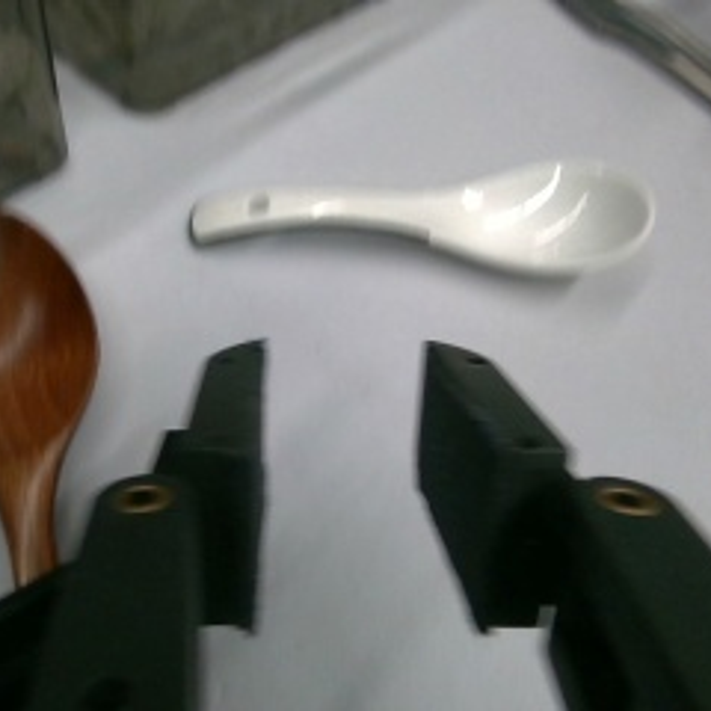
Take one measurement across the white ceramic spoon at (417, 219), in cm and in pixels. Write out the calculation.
True size ~ 13.1 cm
Edge pixels: (194, 219), (650, 219)
Size in pixels = 650 - 194 = 456 px
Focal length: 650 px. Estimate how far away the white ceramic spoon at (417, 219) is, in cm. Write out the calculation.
Distance = focal length * true size / size in pixels = 650 * 13.1 / 456 = 18.7 cm
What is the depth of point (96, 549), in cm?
6.2
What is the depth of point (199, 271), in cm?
18.2
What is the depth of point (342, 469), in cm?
15.4
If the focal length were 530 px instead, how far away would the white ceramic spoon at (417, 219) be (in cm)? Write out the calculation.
Distance = focal length * true size / size in pixels = 530 * 13.1 / 456 = 15.2 cm
